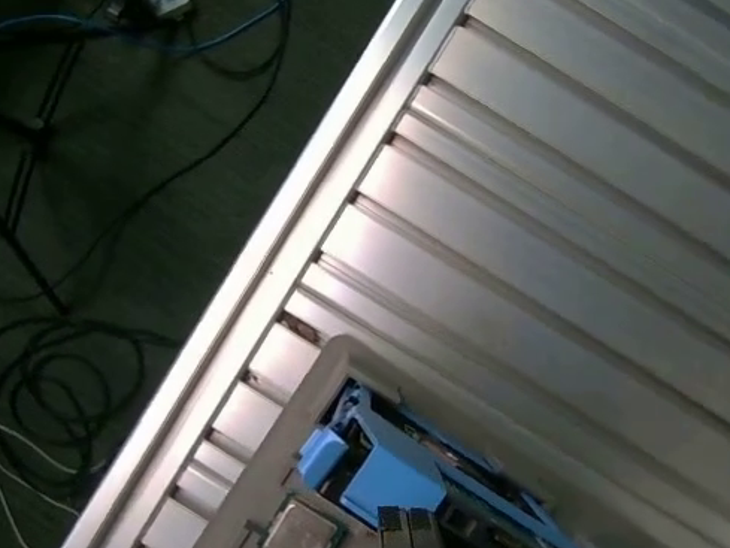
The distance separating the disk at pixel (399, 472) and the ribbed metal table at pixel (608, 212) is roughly 22.8 cm.
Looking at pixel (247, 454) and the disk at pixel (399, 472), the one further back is pixel (247, 454).
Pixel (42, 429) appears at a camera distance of 118.7 cm.
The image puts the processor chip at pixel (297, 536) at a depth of 31.2 cm.
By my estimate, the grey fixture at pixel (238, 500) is 32.6 cm from the camera.
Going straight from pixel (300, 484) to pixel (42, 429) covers 109.2 cm.
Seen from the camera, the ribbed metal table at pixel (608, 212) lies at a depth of 33.9 cm.
